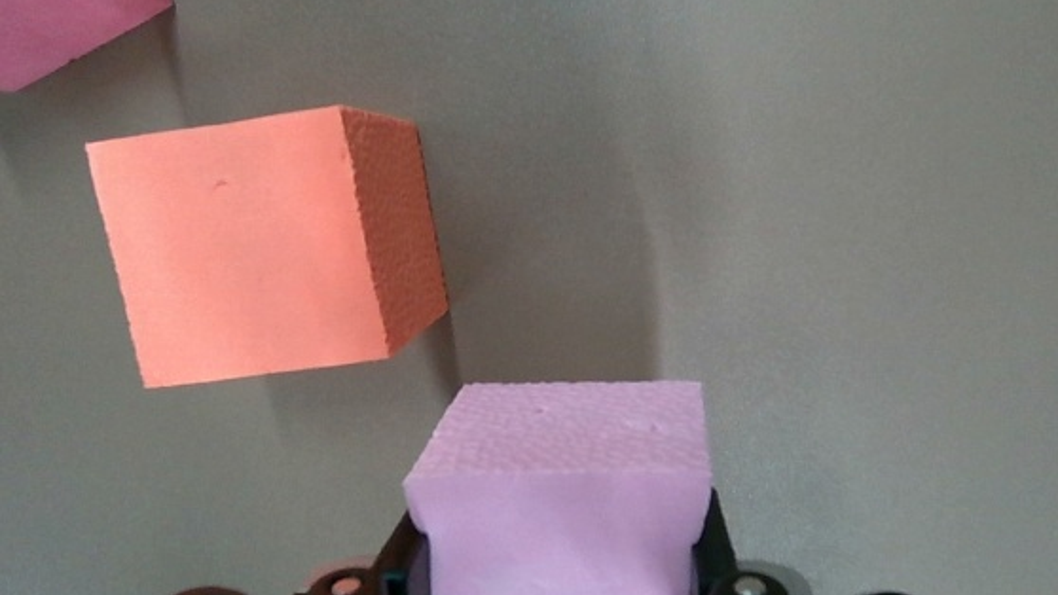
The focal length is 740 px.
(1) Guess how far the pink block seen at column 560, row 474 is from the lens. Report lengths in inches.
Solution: 5.1
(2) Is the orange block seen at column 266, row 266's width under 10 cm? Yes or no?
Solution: Yes.
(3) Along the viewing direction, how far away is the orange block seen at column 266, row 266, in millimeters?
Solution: 172
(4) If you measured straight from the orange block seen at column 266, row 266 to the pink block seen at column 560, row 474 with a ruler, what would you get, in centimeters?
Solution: 9.2
